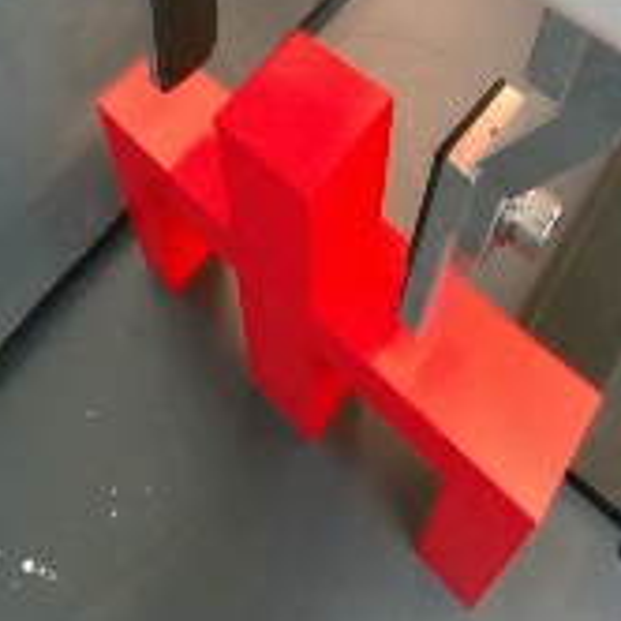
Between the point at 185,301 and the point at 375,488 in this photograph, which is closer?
the point at 375,488

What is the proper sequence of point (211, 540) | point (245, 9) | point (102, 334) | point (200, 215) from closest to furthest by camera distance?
point (200, 215) < point (211, 540) < point (102, 334) < point (245, 9)

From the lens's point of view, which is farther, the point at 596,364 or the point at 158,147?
the point at 596,364

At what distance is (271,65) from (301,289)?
0.042m

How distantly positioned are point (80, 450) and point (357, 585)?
103mm

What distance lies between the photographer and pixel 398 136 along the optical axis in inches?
10.55

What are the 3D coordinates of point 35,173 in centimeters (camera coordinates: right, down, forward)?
(-10.8, -4.0, 22.0)

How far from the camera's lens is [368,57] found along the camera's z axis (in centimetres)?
29.0

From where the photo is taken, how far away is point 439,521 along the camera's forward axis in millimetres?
169

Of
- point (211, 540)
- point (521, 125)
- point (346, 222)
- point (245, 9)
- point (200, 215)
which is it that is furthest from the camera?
point (245, 9)

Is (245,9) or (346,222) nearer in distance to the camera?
(346,222)

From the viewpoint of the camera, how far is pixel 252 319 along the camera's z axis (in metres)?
0.186

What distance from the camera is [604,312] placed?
0.684ft

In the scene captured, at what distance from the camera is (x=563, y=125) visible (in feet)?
0.317

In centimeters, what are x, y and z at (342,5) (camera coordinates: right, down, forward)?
(1.7, -12.0, 30.6)

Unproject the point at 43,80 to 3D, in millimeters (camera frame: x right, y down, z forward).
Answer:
(-106, -69, 221)

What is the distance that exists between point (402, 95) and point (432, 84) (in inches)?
0.61

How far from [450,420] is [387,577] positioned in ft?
0.223

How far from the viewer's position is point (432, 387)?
14.3 centimetres

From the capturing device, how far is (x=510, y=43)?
293 mm

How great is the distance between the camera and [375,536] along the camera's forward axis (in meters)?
0.196

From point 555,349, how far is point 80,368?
0.552 feet

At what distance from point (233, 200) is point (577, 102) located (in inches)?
3.27
